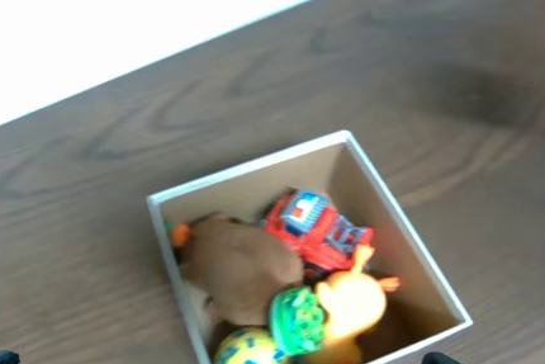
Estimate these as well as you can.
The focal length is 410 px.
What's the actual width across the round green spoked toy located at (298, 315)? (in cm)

Approximately 4.4 cm.

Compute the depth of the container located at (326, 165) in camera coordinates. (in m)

Approximately 0.396 m.

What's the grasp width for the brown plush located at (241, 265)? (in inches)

Approximately 3.7 in.

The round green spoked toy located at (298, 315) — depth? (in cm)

Approximately 30.8 cm.

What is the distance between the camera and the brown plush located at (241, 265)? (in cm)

Approximately 33.1 cm.

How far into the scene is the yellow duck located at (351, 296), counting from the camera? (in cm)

Approximately 33.5 cm.

